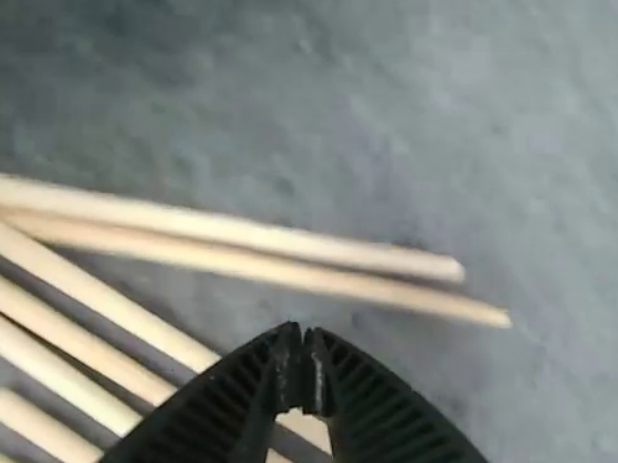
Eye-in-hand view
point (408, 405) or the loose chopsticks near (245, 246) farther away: The loose chopsticks near (245, 246).
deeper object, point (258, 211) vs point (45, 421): Point (258, 211).
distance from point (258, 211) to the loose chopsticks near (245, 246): 1.0 centimetres.
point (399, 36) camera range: 16.8 centimetres.
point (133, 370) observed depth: 13.8 centimetres.
